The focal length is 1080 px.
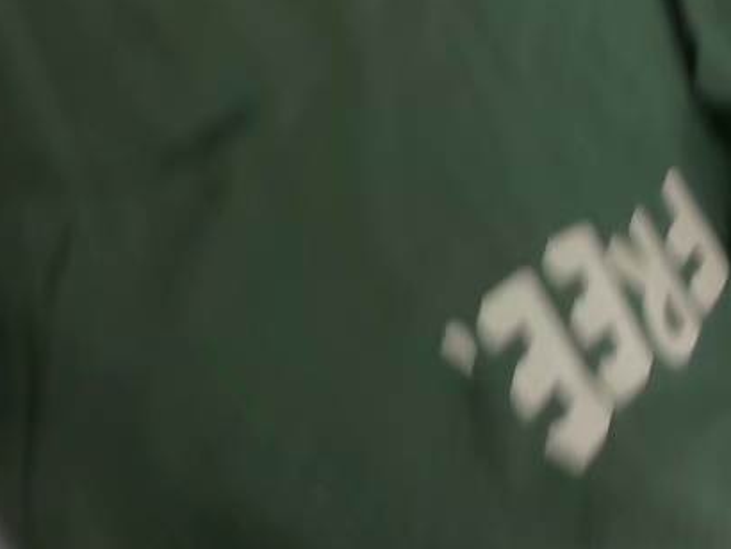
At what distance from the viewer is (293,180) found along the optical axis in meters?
0.268

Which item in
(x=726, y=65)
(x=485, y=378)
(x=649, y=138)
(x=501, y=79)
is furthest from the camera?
(x=726, y=65)

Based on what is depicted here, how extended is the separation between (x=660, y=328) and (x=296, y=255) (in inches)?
6.31

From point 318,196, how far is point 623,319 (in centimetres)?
12.8

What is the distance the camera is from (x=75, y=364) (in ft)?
0.679

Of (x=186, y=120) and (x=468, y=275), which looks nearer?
(x=186, y=120)

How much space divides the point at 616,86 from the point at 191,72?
7.76 inches

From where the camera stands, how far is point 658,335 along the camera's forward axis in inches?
14.31

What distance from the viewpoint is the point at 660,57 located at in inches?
17.13

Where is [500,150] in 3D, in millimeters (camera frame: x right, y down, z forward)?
(42, -39, 337)

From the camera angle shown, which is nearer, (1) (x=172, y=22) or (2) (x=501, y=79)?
(1) (x=172, y=22)

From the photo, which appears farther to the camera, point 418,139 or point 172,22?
point 418,139

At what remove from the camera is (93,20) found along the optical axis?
249 millimetres

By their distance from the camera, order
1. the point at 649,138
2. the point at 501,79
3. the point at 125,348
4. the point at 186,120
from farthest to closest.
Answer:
the point at 649,138, the point at 501,79, the point at 186,120, the point at 125,348

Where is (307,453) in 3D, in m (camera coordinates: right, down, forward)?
(-0.013, 0.039, 0.236)

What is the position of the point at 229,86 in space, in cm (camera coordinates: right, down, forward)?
(-3.3, -4.6, 26.8)

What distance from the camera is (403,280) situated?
11.14 inches

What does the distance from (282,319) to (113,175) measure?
48mm

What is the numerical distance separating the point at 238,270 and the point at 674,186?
0.729 ft

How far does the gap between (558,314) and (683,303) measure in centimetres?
7.9

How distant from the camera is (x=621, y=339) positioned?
1.137 ft

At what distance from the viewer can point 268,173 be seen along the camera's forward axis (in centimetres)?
26.3

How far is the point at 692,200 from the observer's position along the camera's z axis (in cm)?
41.4
